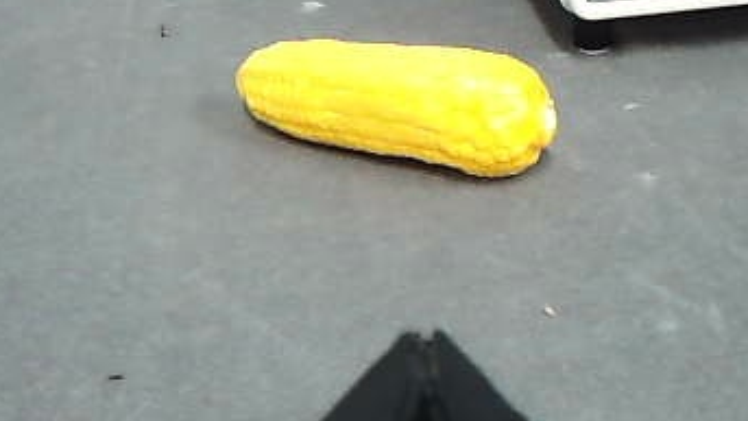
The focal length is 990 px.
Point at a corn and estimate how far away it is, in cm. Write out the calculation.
Pixel: (472, 110)
Edge pixels: (385, 152), (407, 46)
Size in the image = sqrt((407 - 385)**2 + (152 - 46)**2) = 108 px
Actual size ~ 4.1 cm
Distance = focal length * actual size / size in the image = 990 * 4.1 / 108 = 37.6 cm
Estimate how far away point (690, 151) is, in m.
0.38
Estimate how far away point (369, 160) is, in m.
0.39
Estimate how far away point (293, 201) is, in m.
0.37
